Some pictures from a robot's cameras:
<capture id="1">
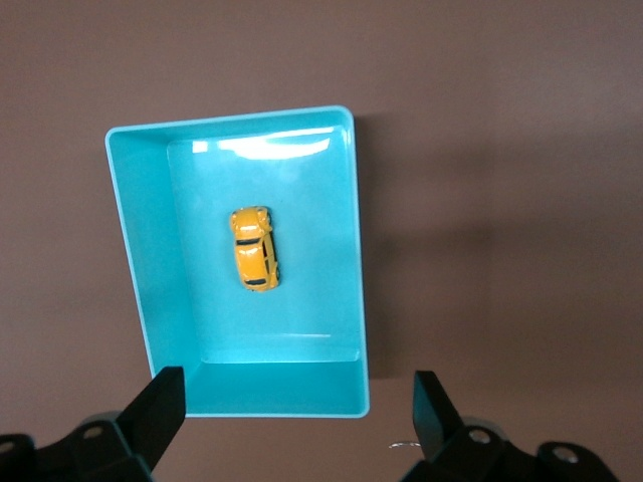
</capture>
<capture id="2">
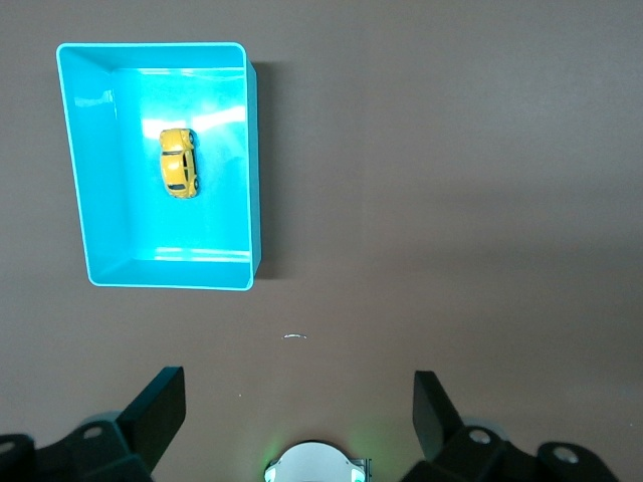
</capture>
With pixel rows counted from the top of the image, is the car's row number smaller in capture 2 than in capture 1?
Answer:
Yes.
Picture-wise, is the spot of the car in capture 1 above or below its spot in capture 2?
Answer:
Below.
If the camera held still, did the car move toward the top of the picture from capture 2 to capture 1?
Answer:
No.
